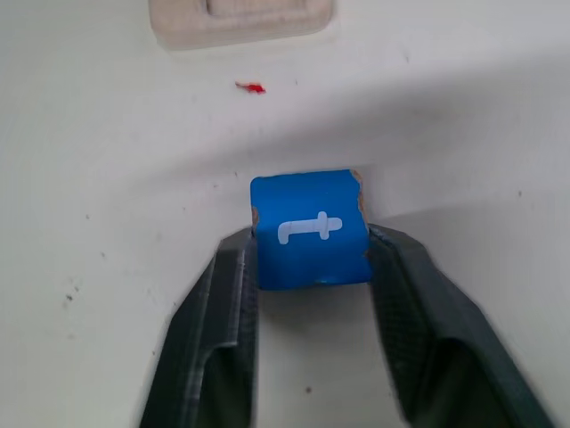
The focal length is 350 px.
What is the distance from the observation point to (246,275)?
0.07 metres

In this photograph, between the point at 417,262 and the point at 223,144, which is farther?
the point at 223,144

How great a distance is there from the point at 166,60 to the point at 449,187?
3.84 inches

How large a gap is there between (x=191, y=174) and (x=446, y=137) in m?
0.08

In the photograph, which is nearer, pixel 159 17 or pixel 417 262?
pixel 417 262

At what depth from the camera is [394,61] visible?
11.3 centimetres

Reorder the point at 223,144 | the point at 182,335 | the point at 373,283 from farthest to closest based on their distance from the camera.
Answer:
the point at 223,144 → the point at 373,283 → the point at 182,335

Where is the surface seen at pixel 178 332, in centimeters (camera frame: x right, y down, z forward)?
(-1.8, 2.1, 6.2)

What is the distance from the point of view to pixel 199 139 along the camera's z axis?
0.11 meters

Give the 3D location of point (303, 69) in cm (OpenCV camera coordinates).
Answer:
(0.7, -4.6, 11.3)

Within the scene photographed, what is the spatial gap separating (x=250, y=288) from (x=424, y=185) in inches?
2.45

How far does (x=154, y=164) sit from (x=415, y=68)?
0.09m

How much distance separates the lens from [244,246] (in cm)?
8.3

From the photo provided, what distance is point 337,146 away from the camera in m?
0.11

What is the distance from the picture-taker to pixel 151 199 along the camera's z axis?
10.5 cm

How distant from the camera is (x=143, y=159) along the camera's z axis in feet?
0.35

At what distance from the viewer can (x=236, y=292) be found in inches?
2.63

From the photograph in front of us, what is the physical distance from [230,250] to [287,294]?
2.7cm

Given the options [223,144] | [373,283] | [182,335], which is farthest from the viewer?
[223,144]

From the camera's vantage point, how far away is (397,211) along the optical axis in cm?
10.4

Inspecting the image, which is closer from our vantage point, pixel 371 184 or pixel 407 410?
pixel 407 410

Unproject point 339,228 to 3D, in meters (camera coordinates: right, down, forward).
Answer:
(0.015, 0.004, 0.091)

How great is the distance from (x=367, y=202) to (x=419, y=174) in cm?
1.8
